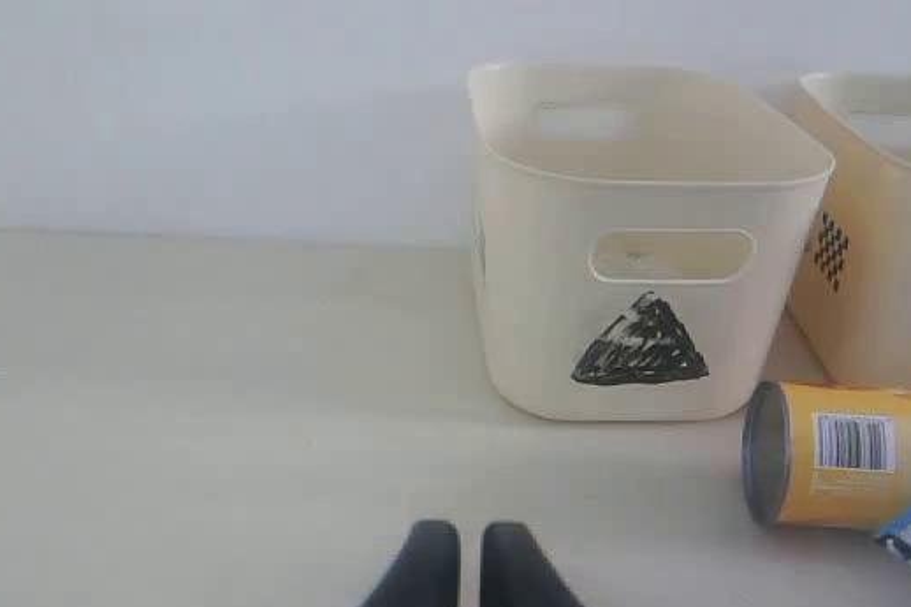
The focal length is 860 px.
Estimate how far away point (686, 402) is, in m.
0.487
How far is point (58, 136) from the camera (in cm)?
65.2
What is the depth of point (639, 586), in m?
0.382
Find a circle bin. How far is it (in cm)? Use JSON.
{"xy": [648, 197], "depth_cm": 40.3}
